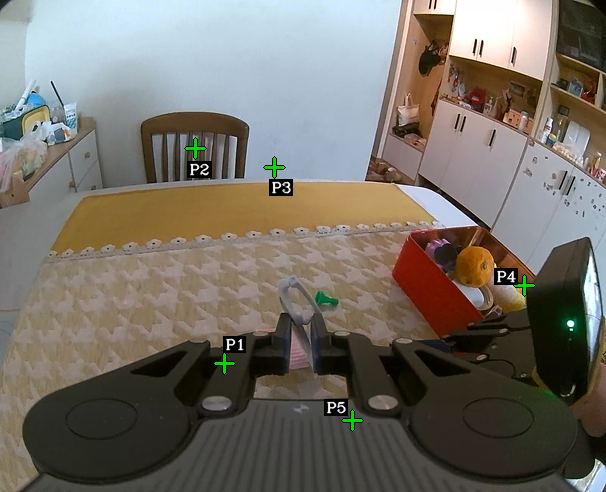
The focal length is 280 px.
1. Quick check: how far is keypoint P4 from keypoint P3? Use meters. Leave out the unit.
1.115
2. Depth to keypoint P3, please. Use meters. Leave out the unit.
1.245
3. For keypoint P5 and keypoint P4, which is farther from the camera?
keypoint P4
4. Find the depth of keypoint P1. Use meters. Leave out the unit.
0.076
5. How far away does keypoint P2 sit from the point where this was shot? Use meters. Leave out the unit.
1.037
